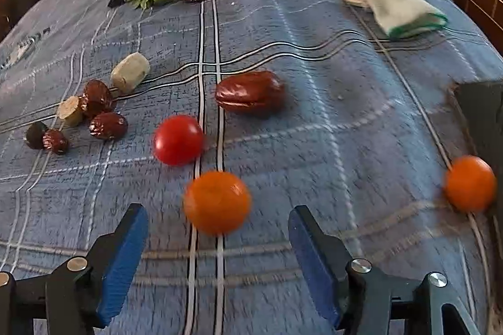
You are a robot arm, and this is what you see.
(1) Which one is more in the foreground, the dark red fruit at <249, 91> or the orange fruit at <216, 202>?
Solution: I'd say the orange fruit.
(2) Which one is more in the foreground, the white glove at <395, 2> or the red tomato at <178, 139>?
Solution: I'd say the red tomato.
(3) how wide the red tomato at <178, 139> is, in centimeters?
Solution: I'd put it at 3.1 centimeters.
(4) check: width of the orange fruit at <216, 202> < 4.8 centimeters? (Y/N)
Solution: Y
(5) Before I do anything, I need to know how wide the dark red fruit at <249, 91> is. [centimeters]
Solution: Looks like 2.9 centimeters.
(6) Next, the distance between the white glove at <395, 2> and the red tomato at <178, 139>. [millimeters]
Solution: Just about 239 millimeters.
